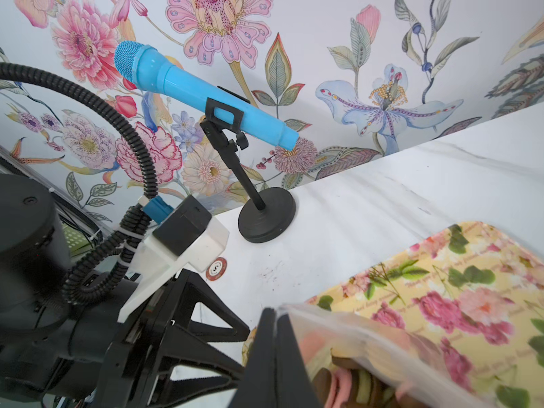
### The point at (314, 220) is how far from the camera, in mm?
359

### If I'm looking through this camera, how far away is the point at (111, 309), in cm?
17.6

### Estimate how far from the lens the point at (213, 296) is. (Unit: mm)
227

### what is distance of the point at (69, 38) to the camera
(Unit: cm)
34.2

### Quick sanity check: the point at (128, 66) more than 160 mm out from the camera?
Yes.

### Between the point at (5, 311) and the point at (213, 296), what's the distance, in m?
0.136

